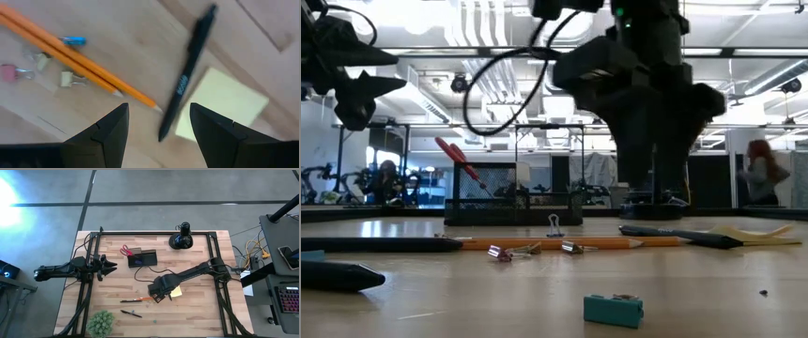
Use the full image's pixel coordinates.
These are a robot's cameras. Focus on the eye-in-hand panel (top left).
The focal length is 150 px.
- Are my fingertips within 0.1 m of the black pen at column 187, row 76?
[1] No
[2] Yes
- 2
